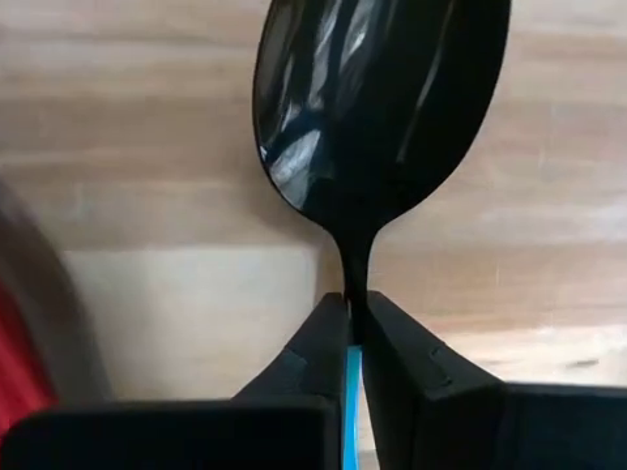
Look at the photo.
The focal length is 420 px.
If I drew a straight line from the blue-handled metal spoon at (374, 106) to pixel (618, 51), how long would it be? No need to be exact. 2 inches.
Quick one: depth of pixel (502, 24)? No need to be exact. 3 inches.
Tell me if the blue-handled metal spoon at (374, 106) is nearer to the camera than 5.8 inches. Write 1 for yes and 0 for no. 1
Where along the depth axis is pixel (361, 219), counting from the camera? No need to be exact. 4 inches.
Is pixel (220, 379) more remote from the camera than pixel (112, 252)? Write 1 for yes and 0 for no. 1
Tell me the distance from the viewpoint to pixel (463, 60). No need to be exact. 3 inches.
